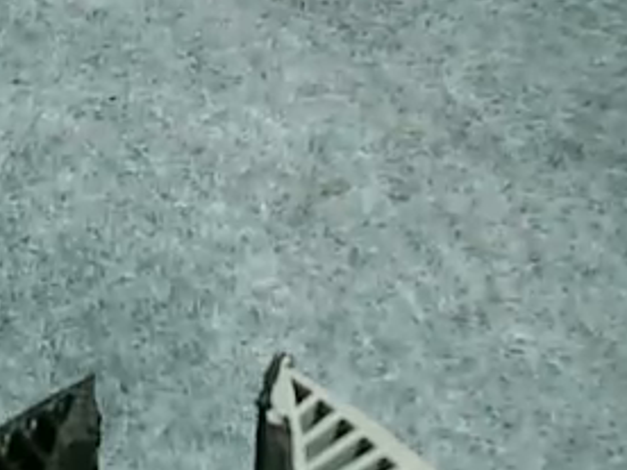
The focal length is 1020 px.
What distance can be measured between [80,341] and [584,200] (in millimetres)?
97

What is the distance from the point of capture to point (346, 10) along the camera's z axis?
0.22m

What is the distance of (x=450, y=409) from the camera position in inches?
7.04

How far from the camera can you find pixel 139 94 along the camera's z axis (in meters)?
0.20

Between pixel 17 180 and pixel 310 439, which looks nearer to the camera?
pixel 310 439

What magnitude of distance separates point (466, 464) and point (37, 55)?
11.4 cm

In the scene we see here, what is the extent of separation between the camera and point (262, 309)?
0.18 meters

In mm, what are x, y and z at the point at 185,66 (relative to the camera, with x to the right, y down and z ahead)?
(-26, -34, 207)

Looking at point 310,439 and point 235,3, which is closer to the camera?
point 310,439

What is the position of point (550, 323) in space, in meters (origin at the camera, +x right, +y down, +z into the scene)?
(0.041, 0.016, 0.189)

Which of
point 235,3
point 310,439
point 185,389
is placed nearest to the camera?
point 310,439

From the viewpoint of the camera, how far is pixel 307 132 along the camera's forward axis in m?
0.20

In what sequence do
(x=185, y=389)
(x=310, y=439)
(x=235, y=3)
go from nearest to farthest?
(x=310, y=439) < (x=185, y=389) < (x=235, y=3)

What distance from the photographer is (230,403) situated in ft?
0.57

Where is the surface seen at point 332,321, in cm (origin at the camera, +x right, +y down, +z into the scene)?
(0.3, 1.5, 18.4)

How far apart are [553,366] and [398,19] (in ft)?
0.26

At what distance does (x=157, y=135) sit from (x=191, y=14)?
0.100ft

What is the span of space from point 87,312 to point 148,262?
0.049ft

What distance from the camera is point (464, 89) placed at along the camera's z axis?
0.691 feet

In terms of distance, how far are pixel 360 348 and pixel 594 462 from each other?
1.63 inches

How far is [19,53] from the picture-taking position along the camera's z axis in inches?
8.05

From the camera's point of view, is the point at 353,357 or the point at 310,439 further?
the point at 353,357

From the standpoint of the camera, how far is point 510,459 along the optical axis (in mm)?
176
